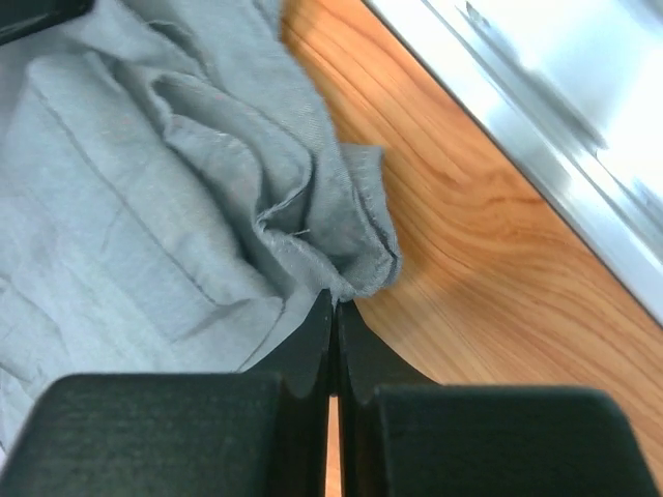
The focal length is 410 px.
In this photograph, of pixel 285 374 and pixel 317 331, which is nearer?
pixel 285 374

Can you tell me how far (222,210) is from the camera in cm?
15.9

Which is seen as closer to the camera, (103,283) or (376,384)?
(376,384)

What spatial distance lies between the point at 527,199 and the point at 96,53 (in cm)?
16.9

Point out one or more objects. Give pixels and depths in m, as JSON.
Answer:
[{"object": "grey garment", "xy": [155, 186], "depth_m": 0.158}, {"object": "rail", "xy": [539, 124], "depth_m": 0.103}]

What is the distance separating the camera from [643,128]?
0.09 m

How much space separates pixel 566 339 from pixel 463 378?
4.0 centimetres

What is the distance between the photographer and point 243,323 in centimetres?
17.2

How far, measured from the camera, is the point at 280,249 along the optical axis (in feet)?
0.47

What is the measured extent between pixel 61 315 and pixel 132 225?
0.10m

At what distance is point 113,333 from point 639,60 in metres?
0.24

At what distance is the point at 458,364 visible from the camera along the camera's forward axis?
148 mm

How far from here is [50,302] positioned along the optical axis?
9.14 inches

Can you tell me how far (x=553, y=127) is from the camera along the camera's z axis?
0.10 meters

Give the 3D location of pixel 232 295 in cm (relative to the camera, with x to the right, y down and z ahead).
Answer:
(-4.2, 1.8, 16.0)

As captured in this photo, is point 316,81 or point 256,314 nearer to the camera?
point 316,81

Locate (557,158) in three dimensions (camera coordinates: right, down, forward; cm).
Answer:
(5.7, -2.4, 10.4)

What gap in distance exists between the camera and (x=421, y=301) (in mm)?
145
